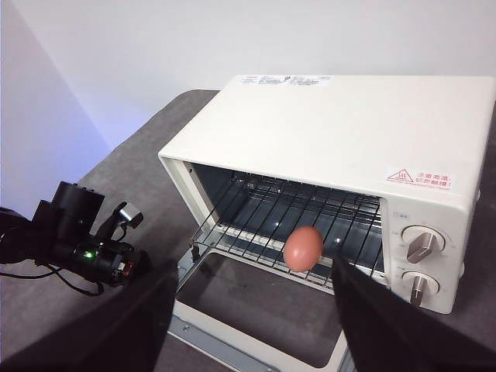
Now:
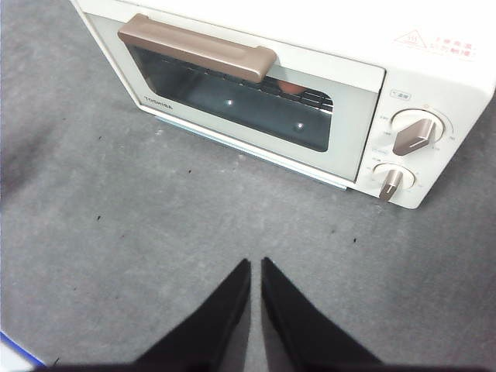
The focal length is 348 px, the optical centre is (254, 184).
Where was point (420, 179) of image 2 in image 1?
[442, 284]
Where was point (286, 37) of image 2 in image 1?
[310, 180]
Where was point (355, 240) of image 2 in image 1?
hidden
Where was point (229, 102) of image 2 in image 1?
[277, 225]
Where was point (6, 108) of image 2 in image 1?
hidden
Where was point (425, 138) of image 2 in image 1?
[428, 248]
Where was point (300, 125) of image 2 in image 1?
[337, 240]
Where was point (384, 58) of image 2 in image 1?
[381, 191]
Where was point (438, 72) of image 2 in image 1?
[423, 198]
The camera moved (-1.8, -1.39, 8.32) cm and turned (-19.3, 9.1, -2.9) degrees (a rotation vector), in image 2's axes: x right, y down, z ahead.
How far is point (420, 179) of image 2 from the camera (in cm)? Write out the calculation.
In image 1: (442, 284)
Lens distortion: small
With the camera's turn undone = (442, 284) rotated by (19.3, -9.1, 2.9) degrees = (368, 168)
Shift in x = 368 - 420 = -52 px
Pixels from centre = 368 - 254 = 114 px
Depth = (focal length * move right - pixels from centre * move ahead) / shift = (348 * (-1.8) - 114 * 8.32) / (-52) = (-626.4 - 948.48) / (-52) = -1574.88 / (-52) = 30.3 cm
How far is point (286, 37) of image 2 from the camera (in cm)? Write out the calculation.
In image 1: (310, 180)
Lens distortion: small
With the camera's turn undone = (310, 180) rotated by (19.3, -9.1, 2.9) degrees = (259, 60)
Shift in x = 259 - 286 = -27 px
Pixels from centre = 259 - 254 = 5 px
Depth = (focal length * move right - pixels from centre * move ahead) / shift = (348 * (-1.8) - 5 * 8.32) / (-27) = (-626.4 - 41.6) / (-27) = -668 / (-27) = 24.7 cm
